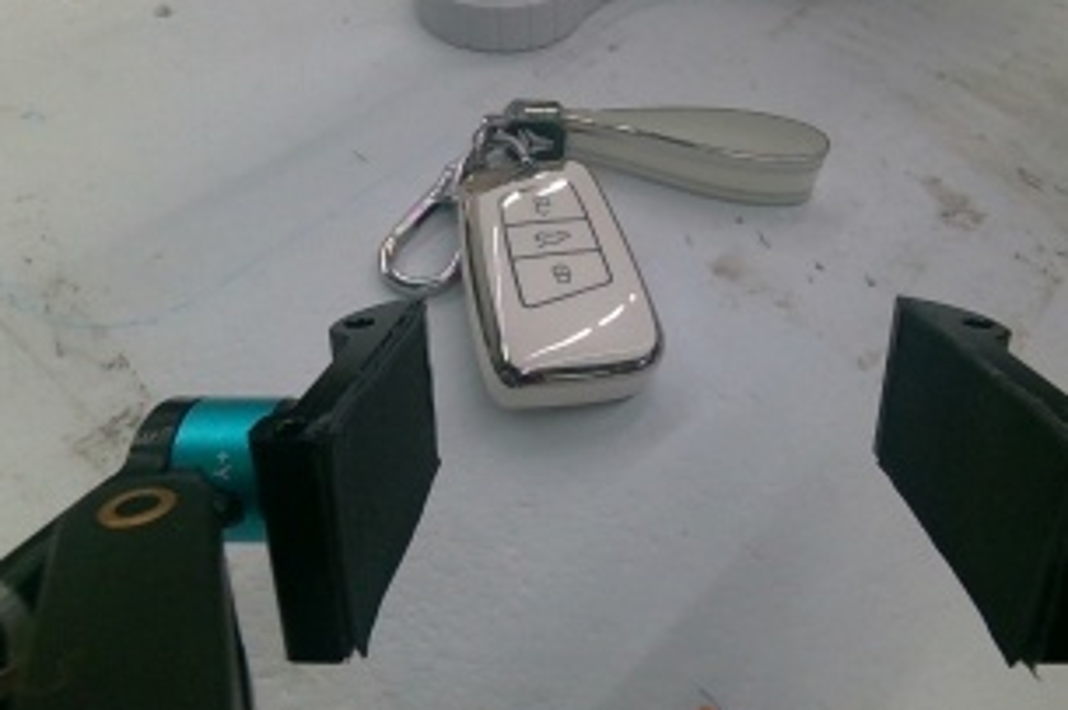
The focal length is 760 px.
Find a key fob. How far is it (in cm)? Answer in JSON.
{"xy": [569, 337], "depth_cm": 16.4}
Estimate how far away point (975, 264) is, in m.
0.21
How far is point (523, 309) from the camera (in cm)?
16.5
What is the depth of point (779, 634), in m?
0.15
